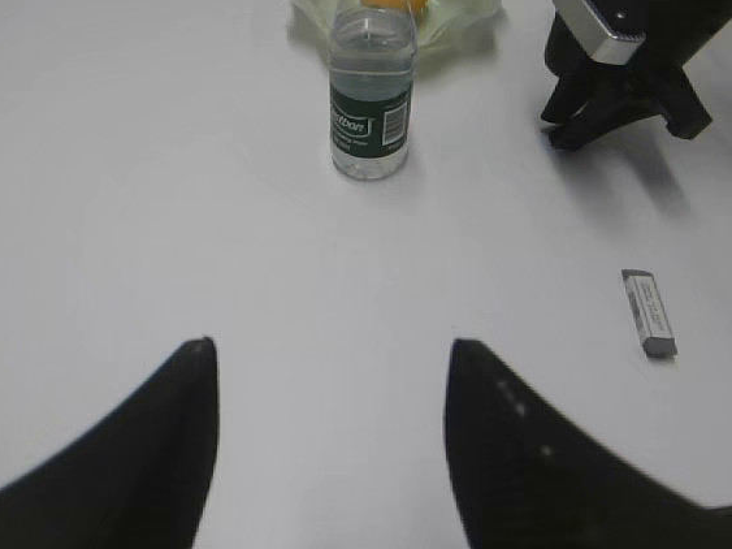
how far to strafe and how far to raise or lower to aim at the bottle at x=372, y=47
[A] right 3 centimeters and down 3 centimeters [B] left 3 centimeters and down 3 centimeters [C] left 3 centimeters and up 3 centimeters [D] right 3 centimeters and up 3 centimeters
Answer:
[D]
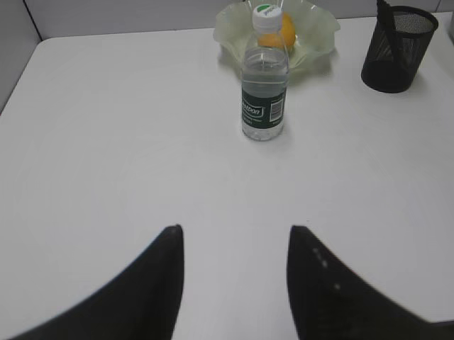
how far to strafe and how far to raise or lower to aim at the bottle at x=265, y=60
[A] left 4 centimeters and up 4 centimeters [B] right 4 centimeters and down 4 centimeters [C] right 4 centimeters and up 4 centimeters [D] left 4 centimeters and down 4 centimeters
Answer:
[C]
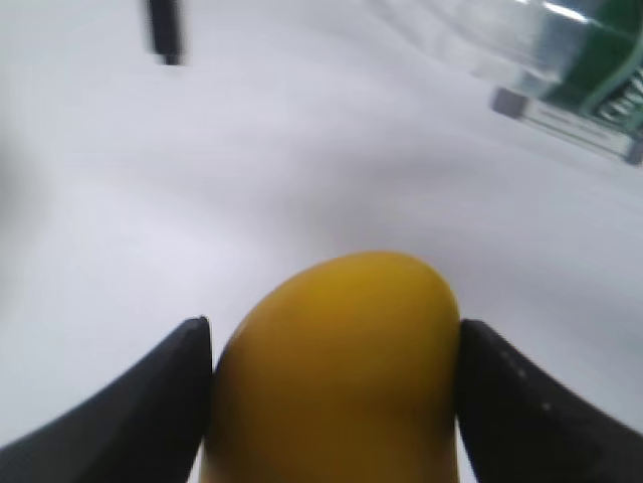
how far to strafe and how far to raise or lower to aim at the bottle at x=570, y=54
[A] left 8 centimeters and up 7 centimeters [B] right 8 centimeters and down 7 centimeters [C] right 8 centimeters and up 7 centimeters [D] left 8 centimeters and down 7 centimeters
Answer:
[C]
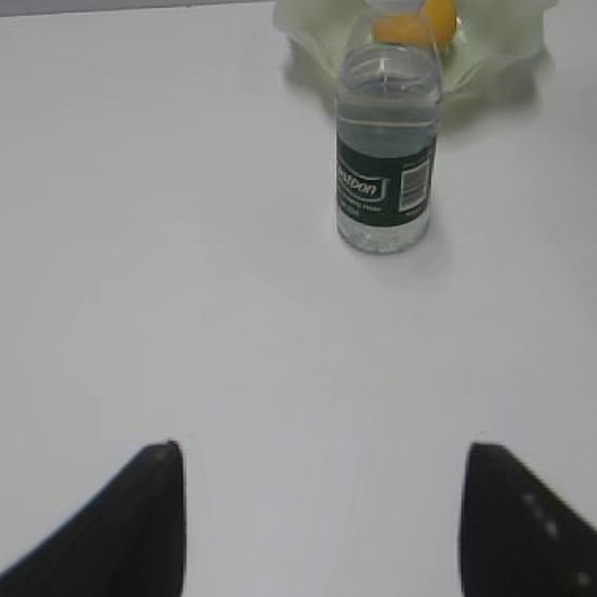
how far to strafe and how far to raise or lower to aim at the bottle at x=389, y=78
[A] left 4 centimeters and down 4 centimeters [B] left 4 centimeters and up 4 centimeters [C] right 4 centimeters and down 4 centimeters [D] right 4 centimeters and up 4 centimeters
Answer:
[D]
